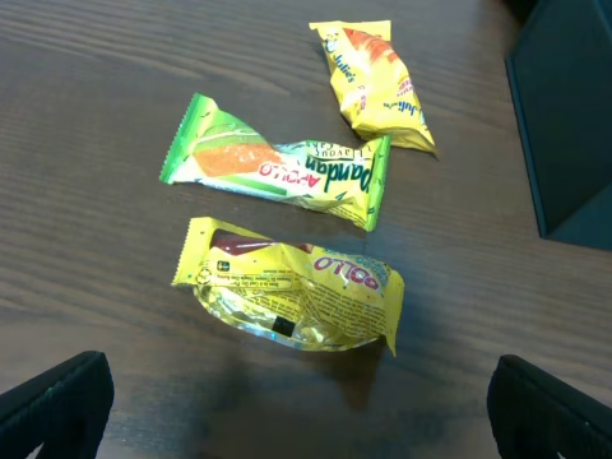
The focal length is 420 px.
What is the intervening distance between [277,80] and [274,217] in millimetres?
117

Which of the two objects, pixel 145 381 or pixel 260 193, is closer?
pixel 145 381

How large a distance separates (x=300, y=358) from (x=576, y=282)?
0.164 m

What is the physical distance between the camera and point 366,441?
7.01 inches

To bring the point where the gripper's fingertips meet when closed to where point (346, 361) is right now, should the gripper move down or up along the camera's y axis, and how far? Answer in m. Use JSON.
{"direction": "down", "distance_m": 0.028}

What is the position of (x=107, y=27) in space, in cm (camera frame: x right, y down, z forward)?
(-14.9, -15.2, 30.5)

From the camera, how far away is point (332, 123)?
0.915 ft

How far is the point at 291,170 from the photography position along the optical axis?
0.224 metres

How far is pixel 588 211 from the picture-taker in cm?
22.2

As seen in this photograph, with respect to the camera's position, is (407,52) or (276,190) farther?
(407,52)

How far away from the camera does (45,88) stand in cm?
26.4

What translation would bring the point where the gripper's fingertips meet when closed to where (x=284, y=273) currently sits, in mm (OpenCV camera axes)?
(-7, -14, 94)

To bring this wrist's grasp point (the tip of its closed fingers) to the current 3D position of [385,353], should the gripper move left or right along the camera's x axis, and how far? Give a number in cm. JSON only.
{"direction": "right", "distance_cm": 4.1}

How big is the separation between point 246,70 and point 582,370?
0.273 metres

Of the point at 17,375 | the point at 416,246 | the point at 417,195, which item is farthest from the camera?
the point at 417,195

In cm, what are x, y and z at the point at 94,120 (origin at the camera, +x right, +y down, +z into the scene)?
(-13.2, -6.8, 25.5)

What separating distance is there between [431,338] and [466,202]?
0.094 meters

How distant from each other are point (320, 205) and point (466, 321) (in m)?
0.097

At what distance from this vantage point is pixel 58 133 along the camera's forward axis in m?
0.246

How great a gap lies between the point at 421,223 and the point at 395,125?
0.204ft

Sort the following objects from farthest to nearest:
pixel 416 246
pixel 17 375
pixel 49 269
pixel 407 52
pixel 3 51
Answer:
1. pixel 407 52
2. pixel 3 51
3. pixel 416 246
4. pixel 49 269
5. pixel 17 375

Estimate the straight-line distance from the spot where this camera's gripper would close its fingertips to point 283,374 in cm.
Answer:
9.9

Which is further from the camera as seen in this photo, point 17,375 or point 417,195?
point 417,195

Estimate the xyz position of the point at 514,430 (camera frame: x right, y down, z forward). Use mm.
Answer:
(43, 42, 86)

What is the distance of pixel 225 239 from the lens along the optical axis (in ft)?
0.657

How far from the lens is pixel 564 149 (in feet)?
0.821

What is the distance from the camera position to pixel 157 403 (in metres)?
0.175
